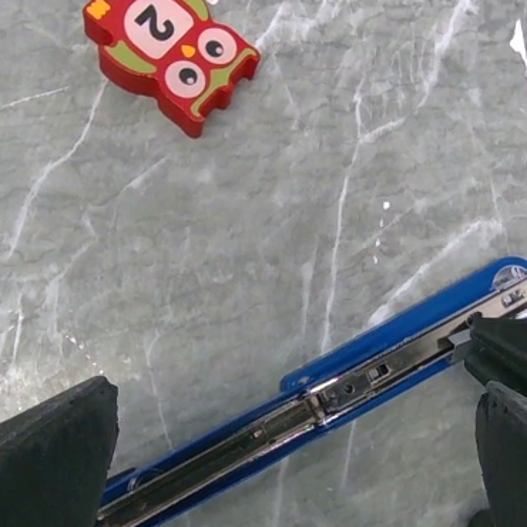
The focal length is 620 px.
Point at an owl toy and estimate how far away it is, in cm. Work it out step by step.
Location: (177, 57)
Opposite edges: (125, 88), (207, 6)
Size in the image = sqrt((207 - 125)**2 + (88 - 6)**2) = 116 px
True size ~ 5.3 cm
Depth = focal length * true size / size in the image = 620 * 5.3 / 116 = 28.3 cm
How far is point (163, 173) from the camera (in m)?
0.285
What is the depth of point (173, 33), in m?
0.276
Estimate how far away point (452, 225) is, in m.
0.327
